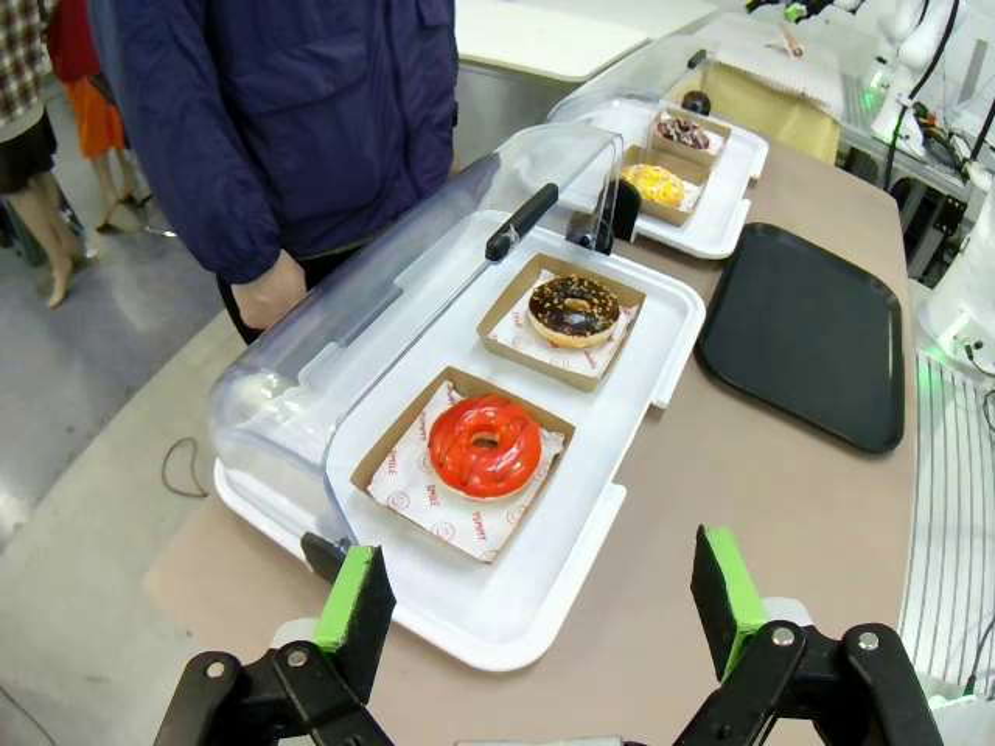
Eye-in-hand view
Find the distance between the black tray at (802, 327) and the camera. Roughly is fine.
62 centimetres from the camera.
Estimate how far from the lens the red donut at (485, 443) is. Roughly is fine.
It's 46 centimetres away.
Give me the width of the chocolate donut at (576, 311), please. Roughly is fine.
Something like 9 centimetres.
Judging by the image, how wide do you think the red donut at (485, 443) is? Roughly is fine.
Looks like 9 centimetres.
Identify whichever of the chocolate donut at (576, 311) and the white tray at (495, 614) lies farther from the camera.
My answer is the chocolate donut.
